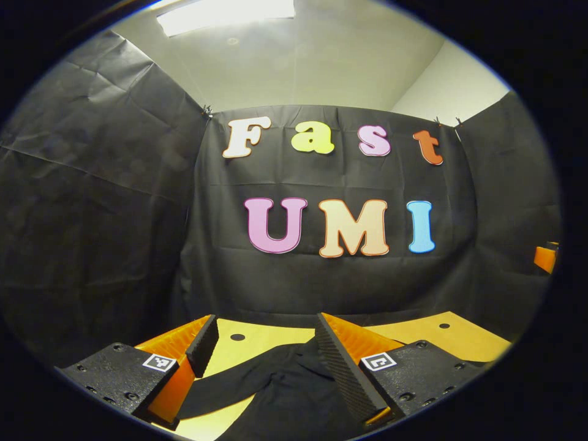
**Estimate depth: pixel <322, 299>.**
About 32.8 inches from the camera.

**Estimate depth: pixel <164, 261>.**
About 27.8 inches from the camera.

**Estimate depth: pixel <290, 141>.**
About 38.7 inches from the camera.

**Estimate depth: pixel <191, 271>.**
About 33.9 inches from the camera.

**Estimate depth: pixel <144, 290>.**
About 21.8 inches from the camera.

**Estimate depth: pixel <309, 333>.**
About 23.5 inches from the camera.

